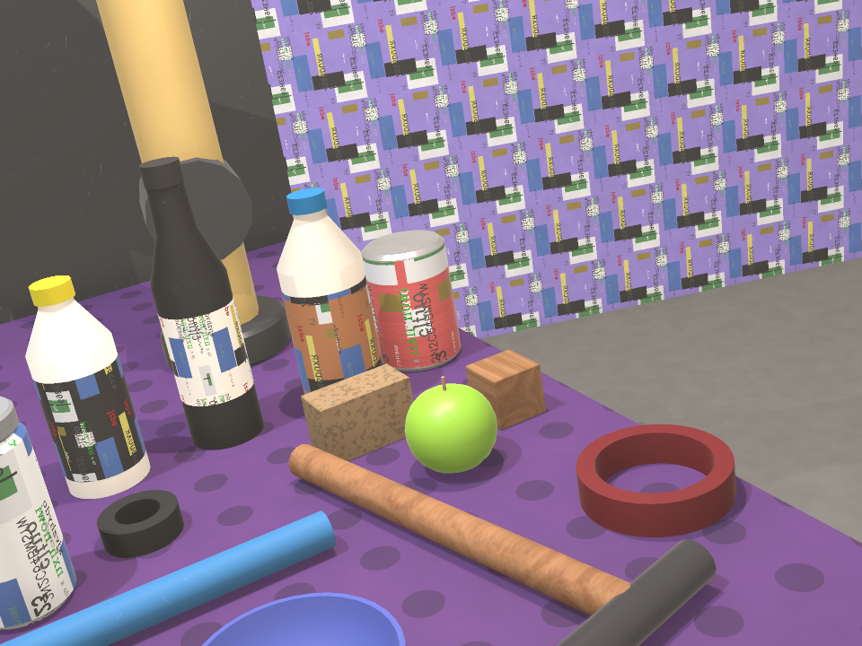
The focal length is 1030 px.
For the bottle at (198, 318) versus the spot at (40, 629), the deeper object is the bottle at (198, 318).
Measured point to point, the spot at (304, 144) and the can at (411, 300) are 227.8 centimetres apart.
The actual distance between the spot at (110, 467) and the bottle at (198, 318) is close to 13.1 centimetres.
Seen from the camera, the can at (411, 300) lies at a depth of 88.5 centimetres.
The distance from the camera to the spot at (304, 144) comes out to 307.6 centimetres.
Out of the spot at (503, 126) and the spot at (161, 58), closest to the camera is the spot at (161, 58).
